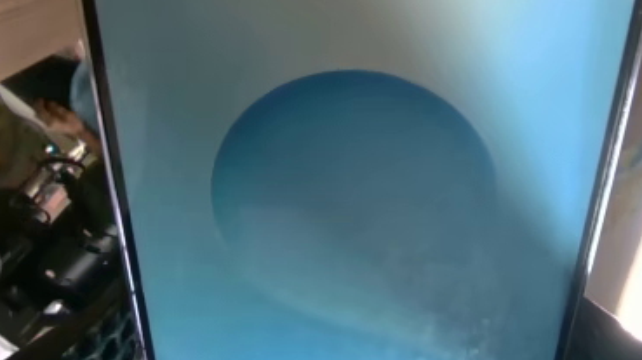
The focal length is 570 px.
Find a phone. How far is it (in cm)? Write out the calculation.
Pixel: (366, 7)
Edges: (103, 139), (618, 139)
Size in the image = 618 - 103 = 515 px
True size: about 7.1 cm
Depth = focal length * true size / size in the image = 570 * 7.1 / 515 = 7.9 cm
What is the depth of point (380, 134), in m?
0.08
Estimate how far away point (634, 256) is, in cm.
220.9
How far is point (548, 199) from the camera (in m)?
0.08
